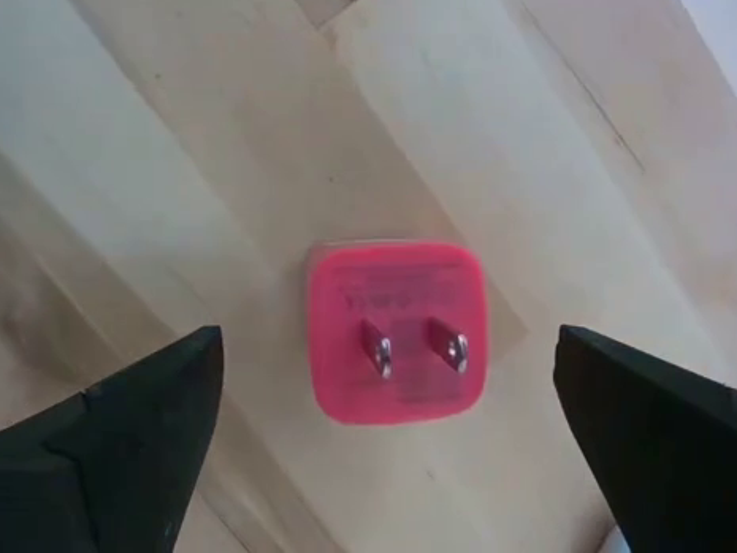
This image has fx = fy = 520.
depth to the pink plug adapter: 97 millimeters
width (the pink plug adapter): 35 millimeters
